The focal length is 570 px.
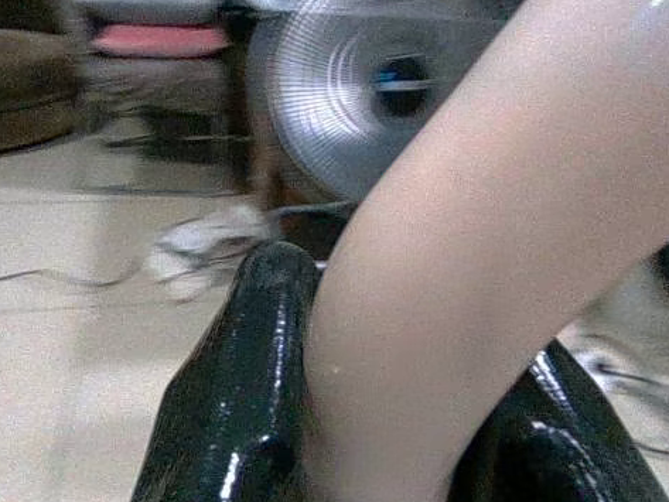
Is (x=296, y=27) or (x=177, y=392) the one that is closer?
(x=177, y=392)

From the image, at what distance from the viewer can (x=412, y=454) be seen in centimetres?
6.4

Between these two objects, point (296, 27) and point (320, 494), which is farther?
point (296, 27)

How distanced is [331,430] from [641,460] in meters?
0.03

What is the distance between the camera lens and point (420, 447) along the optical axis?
0.06 m

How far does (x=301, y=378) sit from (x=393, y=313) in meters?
0.01

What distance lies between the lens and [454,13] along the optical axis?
88.4 centimetres

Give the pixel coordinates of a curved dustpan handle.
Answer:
(497,209)

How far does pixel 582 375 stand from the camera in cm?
7.1

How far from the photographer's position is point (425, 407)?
2.41 inches

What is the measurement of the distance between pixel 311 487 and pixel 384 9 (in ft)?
2.96

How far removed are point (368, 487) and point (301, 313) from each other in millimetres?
21

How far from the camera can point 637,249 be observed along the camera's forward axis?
0.07m

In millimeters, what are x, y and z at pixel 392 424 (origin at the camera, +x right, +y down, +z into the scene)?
(6, 18, 62)

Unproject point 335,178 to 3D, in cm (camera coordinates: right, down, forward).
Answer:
(0.1, -11.8, 92.8)

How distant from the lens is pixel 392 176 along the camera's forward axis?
6.3 centimetres

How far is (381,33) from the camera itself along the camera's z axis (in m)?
0.88
